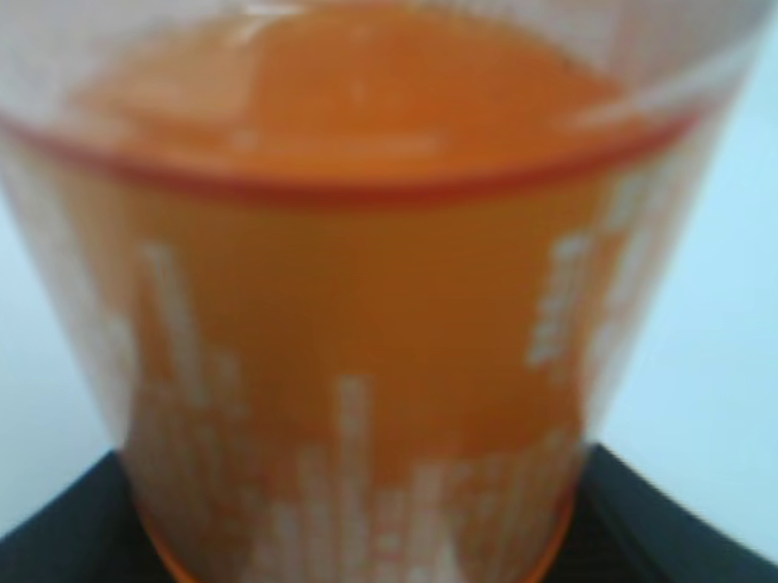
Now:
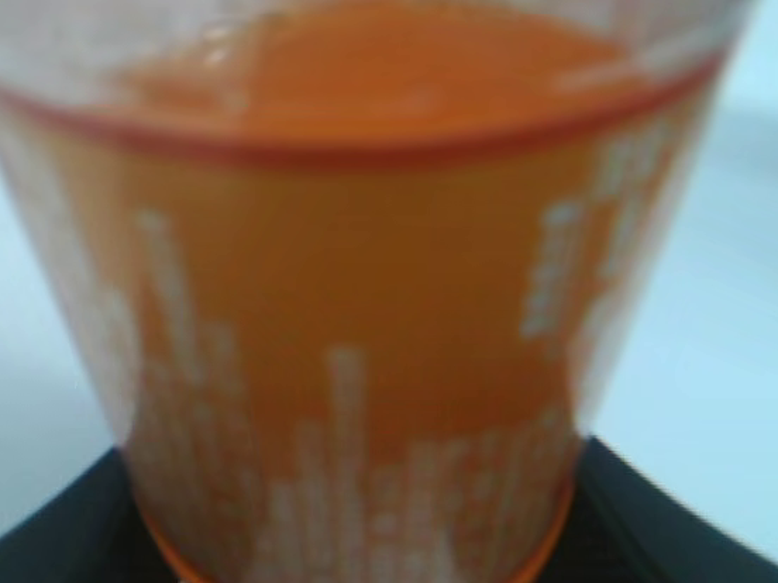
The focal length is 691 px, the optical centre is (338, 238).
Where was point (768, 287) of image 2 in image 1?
out of view
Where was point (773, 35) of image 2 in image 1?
out of view
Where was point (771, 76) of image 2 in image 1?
out of view
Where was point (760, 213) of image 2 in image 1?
out of view
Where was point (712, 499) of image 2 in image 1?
out of view
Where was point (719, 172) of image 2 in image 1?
out of view
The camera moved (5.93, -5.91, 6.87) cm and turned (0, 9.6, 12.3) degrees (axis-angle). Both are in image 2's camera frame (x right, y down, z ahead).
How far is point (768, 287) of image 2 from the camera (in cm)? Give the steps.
In image 1: out of view, so can't triangulate
Estimated depth: about 24.0 cm
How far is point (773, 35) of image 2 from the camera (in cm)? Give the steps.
In image 1: out of view, so can't triangulate
Estimated depth: about 36.6 cm
